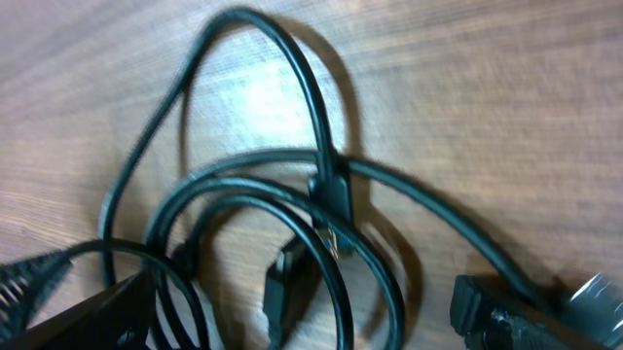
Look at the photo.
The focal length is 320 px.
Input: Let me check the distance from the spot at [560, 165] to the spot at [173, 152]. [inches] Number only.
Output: 6.3
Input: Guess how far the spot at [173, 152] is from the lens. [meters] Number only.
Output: 0.165
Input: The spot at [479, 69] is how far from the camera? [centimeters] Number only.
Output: 9.2
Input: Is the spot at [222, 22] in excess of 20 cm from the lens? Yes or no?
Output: no
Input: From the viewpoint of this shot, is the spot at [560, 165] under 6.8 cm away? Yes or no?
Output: no
